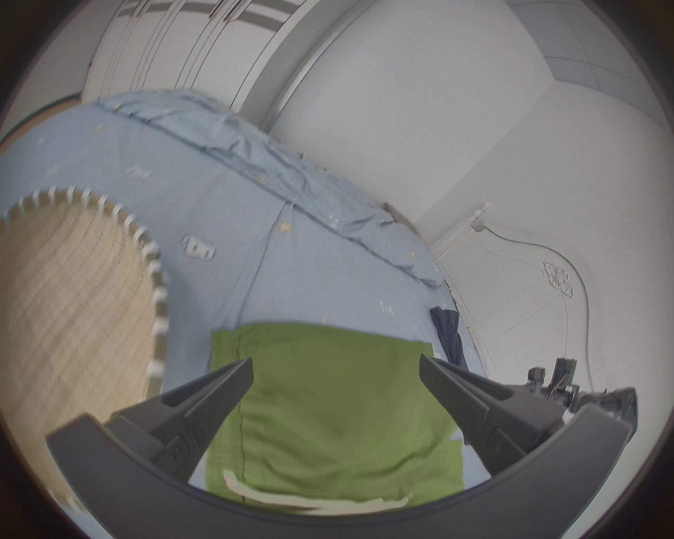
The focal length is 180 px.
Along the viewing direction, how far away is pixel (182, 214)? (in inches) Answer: roughly 8.9 in
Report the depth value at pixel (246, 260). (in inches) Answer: roughly 10.3 in
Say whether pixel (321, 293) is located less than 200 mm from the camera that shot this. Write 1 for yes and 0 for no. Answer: 0
